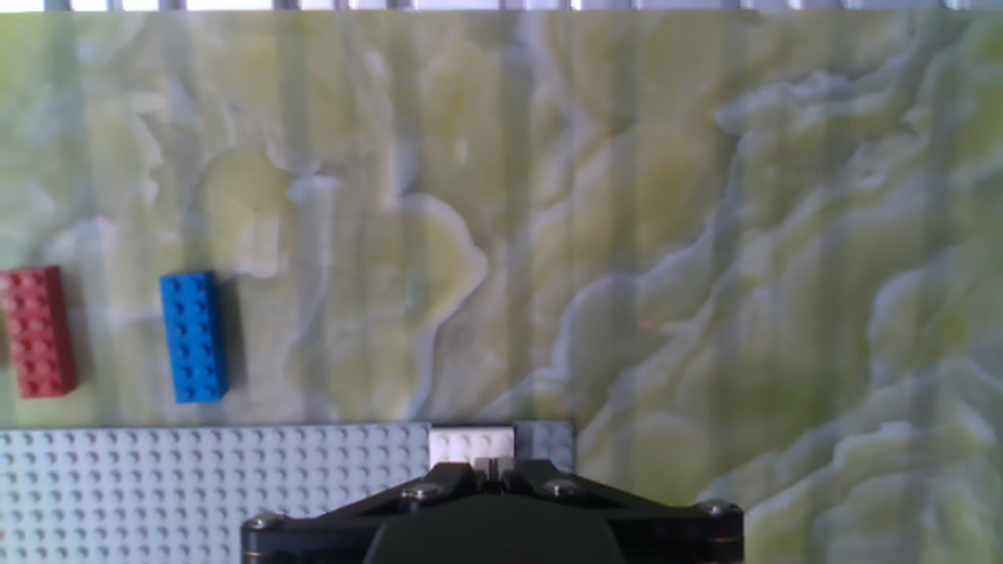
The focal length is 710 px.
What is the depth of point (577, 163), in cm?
26.2
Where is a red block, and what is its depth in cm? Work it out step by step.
Location: (28, 287)
Opposite edges: (27, 269), (47, 396)
Apparent size = √((47 − 27)² + (396 − 269)²) = 129 px
Actual size ≈ 4.6 cm
Distance = focal length × actual size ÷ apparent size = 710 × 4.6 ÷ 129 = 25.3 cm
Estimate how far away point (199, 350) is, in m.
0.256
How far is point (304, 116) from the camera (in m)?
0.256
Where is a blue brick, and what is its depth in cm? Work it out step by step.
Location: (193, 326)
Opposite edges: (186, 273), (203, 401)
Apparent size = √((203 − 186)² + (401 − 273)²) = 129 px
Actual size ≈ 4.7 cm
Distance = focal length × actual size ÷ apparent size = 710 × 4.7 ÷ 129 = 25.9 cm
